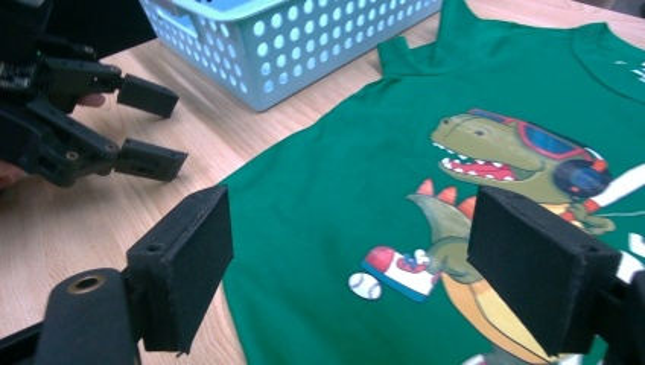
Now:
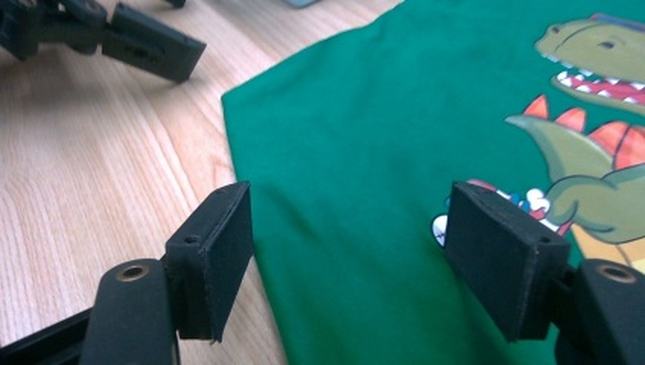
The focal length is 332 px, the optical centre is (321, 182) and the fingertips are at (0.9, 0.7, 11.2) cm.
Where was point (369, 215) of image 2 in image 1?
[306, 278]
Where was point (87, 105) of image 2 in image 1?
[103, 204]
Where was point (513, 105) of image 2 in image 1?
[410, 186]
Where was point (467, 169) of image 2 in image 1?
[375, 238]
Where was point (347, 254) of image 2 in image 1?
[290, 307]
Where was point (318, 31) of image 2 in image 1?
[276, 131]
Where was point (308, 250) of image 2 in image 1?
[265, 306]
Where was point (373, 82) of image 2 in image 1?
[314, 175]
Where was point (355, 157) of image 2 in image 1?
[298, 236]
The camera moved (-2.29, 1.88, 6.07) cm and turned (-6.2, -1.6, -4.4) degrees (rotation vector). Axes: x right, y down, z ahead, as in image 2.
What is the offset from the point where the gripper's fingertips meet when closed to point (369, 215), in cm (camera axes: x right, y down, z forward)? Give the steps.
Same point in image 1: (306, 278)
Lens distortion: small
Corrected for the turn = (306, 278) rotated by (6.2, 1.6, 4.4) degrees = (310, 239)
Disparity in x = 310 - 369 = -59 px
Pixels from centre = 310 - 321 = -11 px
Depth = (focal length × move right - pixels from centre × move ahead) / disparity = (332 × (-2.29) - (-11) × 6.07) / (-59) = (-760.28 - (-66.77)) / (-59) = -693.51 / (-59) = 11.8 cm
Right of the camera = (x - centre x) × depth / focal length = (369 - 321) × 11.8 / 332 = 1.7 cm
Down from the camera = (y - centre y) × depth / focal length = (215 - 182) × 11.8 / 332 = 1.2 cm
From the fingertips = (right, down, depth) - fingertips = (1.7, 1.2, 11.8) - (0.9, 0.7, 11.2) = (0.8, 0.5, 0.6) cm
Would the fingertips close on that exact spot? yes
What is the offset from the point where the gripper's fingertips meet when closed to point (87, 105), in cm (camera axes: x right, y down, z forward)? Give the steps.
Same point in image 1: (103, 204)
Lens distortion: small
Corrected for the turn = (103, 204) rotated by (6.2, 1.6, 4.4) degrees = (116, 152)
Disparity in y = 152 - 105 = 47 px
Pixels from centre = 152 - 182 = -30 px
Depth = (focal length × move down - pixels from centre × move ahead) / disparity = (332 × 1.88 - (-30) × 6.07) / 47 = (624.16 - (-182.1)) / 47 = 806.26 / 47 = 17.2 cm
Right of the camera ≈ -12.3 cm
Down from the camera ≈ -4.0 cm
From the fingertips = (right, down, depth) - fingertips = (-12.3, -4.0, 17.2) - (0.9, 0.7, 11.2) = (-13.2, -4.7, 6.0) cm
Would the fingertips close on that exact spot? no
